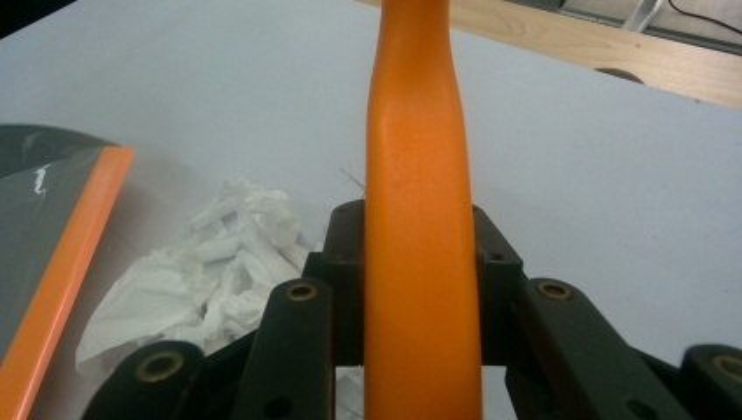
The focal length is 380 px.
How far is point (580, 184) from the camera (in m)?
0.229
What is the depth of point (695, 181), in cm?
22.2
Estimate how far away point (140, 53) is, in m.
0.353
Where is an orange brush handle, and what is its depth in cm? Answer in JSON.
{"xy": [424, 363], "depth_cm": 7.1}
